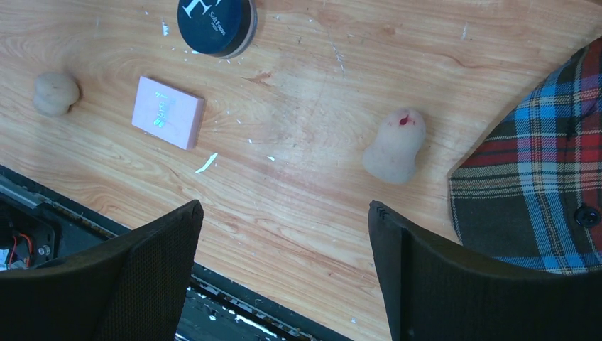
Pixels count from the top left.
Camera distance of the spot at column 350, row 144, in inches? Around 9.8 inches.
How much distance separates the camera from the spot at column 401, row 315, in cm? Around 10.4 centimetres.
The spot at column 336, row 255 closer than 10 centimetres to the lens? No.
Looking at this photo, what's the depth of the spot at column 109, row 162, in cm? About 35.0 centimetres from the camera.
